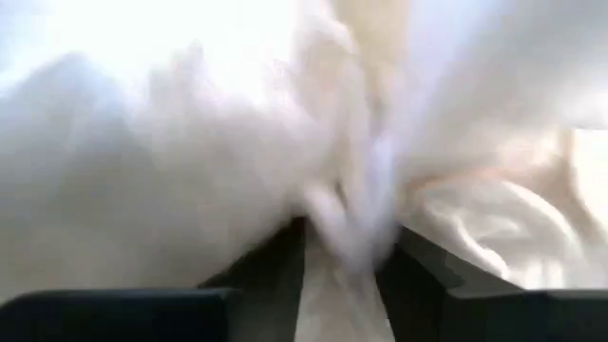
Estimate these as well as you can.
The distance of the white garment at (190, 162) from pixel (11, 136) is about 2 in.
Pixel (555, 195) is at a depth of 4 in.
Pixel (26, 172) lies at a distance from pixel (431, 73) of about 5 in.
